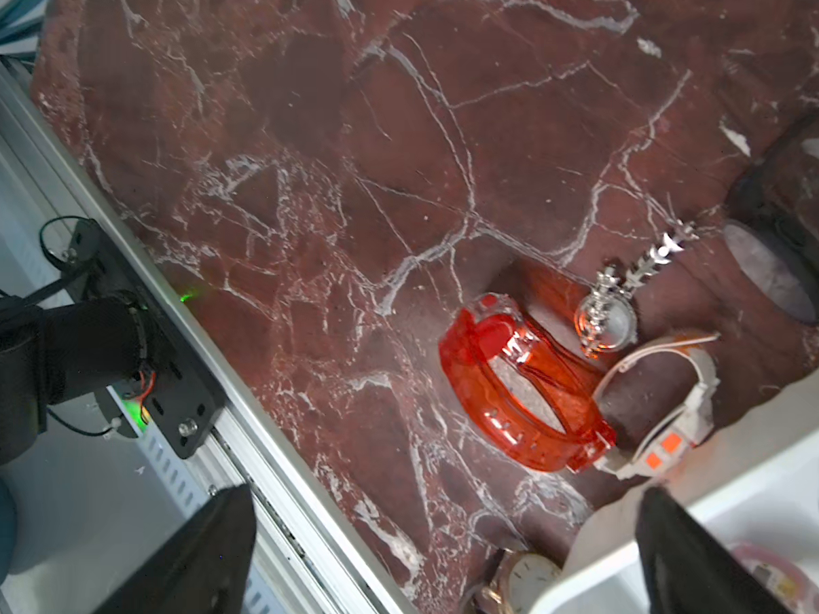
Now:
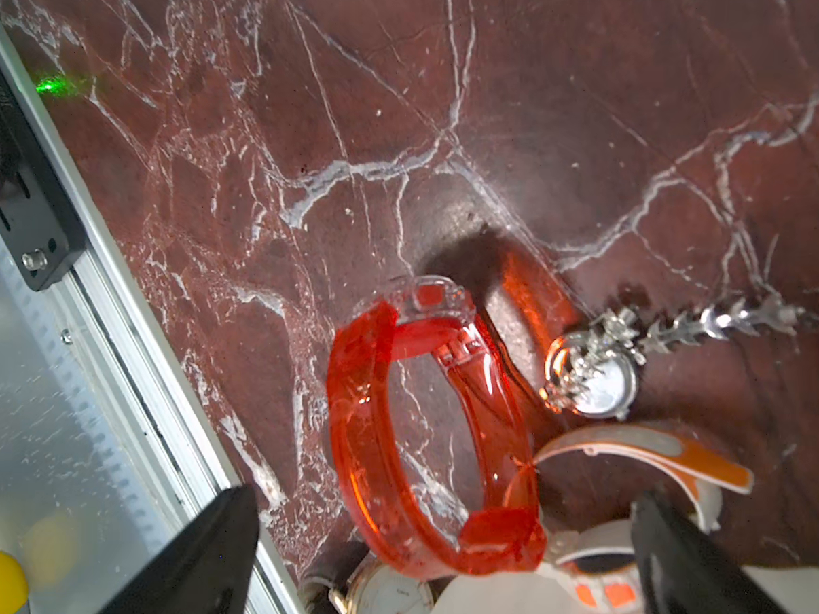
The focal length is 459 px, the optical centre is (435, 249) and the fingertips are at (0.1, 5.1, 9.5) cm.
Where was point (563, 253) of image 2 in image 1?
[561, 254]
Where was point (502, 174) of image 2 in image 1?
[509, 223]
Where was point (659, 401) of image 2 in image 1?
[655, 322]
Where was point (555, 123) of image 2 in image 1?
[529, 183]
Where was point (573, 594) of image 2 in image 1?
[647, 470]
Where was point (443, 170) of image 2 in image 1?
[474, 235]
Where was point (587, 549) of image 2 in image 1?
[645, 436]
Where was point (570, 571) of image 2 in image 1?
[640, 457]
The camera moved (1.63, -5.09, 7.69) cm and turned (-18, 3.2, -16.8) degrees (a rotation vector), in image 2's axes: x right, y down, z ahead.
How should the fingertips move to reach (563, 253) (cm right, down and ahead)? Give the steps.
Same point in image 1: (561, 254)
Lens distortion: small
Corrected for the turn = (561, 254) rotated by (18, -3.2, 16.8) degrees = (552, 143)
Shift in y = 143 - 253 = -110 px
Pixels from centre = 143 - 249 = -106 px
Depth = (focal length · move down - pixels from centre · move ahead) / shift = (459 · (-5.09) - (-106) · 7.69) / (-110) = (-2336.31 - (-815.14)) / (-110) = -1521.17 / (-110) = 13.8 cm
Right of the camera = (x - centre x) · depth / focal length = (563 - 435) · 13.8 / 459 = 3.8 cm
Down from the camera = (y - centre y) · depth / focal length = (253 - 249) · 13.8 / 459 = 0.1 cm
From the fingertips = (right, down, depth) - fingertips = (3.8, 0.1, 13.8) - (0.1, 5.1, 9.5) = (3.7, -5.0, 4.3) cm
Between the fingers? no
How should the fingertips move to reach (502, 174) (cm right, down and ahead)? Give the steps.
Same point in image 1: (509, 223)
Lens distortion: small
Corrected for the turn = (509, 223) rotated by (18, -3.2, 16.8) degrees = (513, 94)
Shift in y = 94 - 174 = -80 px
Pixels from centre = 94 - 249 = -155 px
Depth = (focal length · move down - pixels from centre · move ahead) / shift = (459 · (-5.09) - (-155) · 7.69) / (-80) = (-2336.31 - (-1191.95)) / (-80) = -1144.36 / (-80) = 14.3 cm
Right of the camera ≈ 2.1 cm
Down from the camera ≈ -2.2 cm
From the fingertips = (right, down, depth) - fingertips = (2.1, -2.2, 14.3) - (0.1, 5.1, 9.5) = (2.0, -7.3, 4.8) cm
Between the fingers? no
